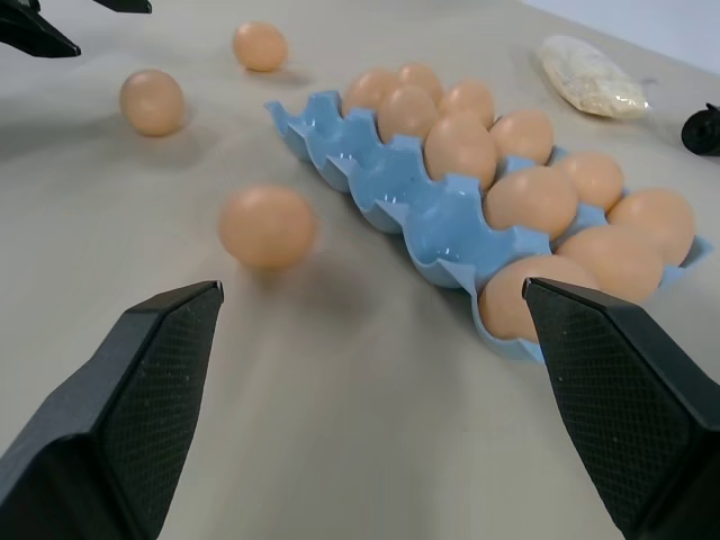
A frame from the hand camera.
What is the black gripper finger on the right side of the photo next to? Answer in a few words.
The blue egg tray
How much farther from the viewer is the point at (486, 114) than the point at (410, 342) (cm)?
11.6 cm
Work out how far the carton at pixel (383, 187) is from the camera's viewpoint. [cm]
26.3 cm
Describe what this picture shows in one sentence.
A robot gripper's black fingers are over a pale table with a blue tray partly filled with brown eggs, three loose eggs beside it, and a whitish object in a clear wrapping near the back.
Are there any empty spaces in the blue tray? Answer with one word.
Yes
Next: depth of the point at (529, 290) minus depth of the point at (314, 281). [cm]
-11.6 cm
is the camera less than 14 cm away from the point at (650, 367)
yes
